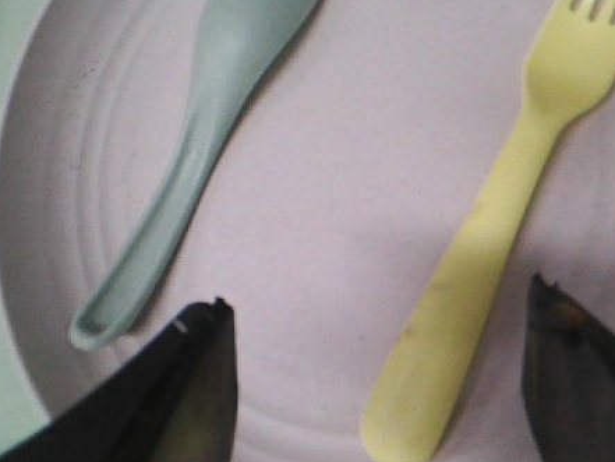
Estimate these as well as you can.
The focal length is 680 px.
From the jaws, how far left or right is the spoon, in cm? 5.4 to the left
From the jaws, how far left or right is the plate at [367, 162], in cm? 0.2 to the left
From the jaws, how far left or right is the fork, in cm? 3.9 to the right
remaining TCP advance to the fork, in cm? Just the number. 8.1
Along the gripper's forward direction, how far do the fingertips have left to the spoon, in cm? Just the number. 11.4
